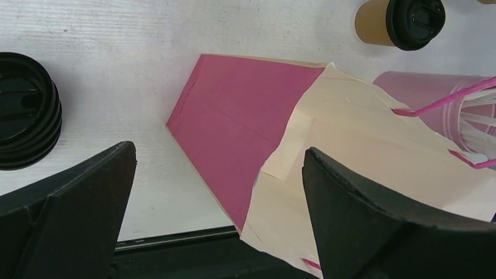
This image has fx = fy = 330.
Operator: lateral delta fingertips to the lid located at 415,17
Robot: Approximately 24.5 cm right.
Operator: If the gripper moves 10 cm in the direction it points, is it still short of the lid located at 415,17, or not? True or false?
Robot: true
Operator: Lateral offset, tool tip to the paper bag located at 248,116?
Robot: Roughly 1.8 cm right for the paper bag located at 248,116.
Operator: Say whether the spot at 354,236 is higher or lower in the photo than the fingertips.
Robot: The spot at 354,236 is lower in the photo.
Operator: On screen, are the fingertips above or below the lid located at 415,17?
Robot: In the camera image, the fingertips are below the lid located at 415,17.
